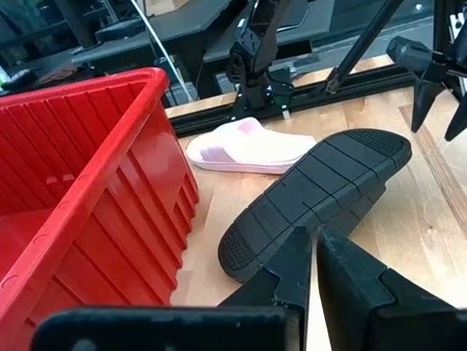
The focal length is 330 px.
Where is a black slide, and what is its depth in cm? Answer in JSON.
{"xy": [327, 192], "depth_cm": 37.6}
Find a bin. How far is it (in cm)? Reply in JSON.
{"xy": [73, 194], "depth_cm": 24.8}
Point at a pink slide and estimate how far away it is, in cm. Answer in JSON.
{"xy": [245, 148], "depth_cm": 56.8}
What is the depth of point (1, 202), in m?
0.601
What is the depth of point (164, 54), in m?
0.915
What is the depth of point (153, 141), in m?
0.399
